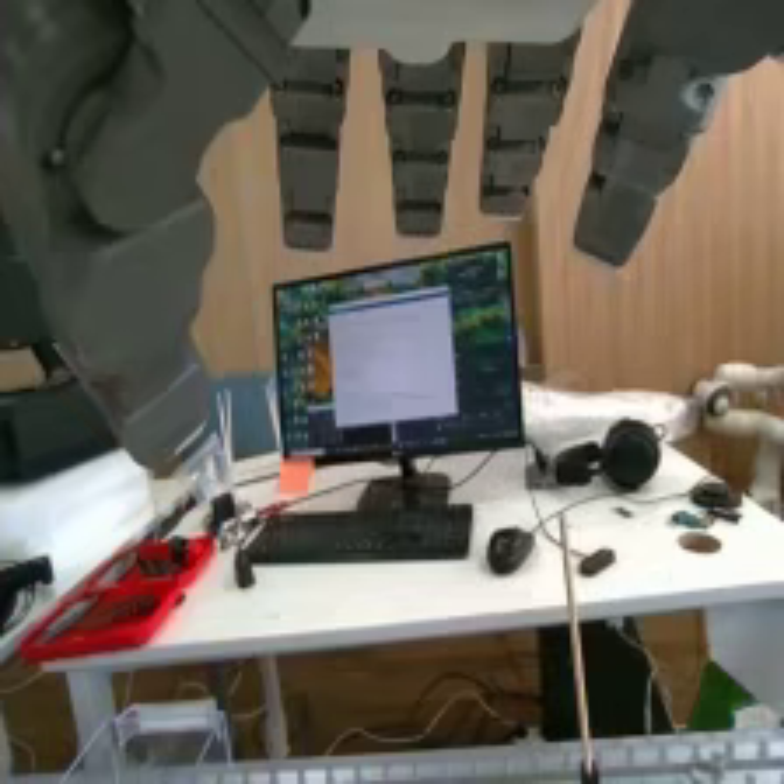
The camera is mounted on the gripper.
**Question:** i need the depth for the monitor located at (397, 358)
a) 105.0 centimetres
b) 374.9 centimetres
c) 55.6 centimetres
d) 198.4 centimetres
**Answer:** a) 105.0 centimetres

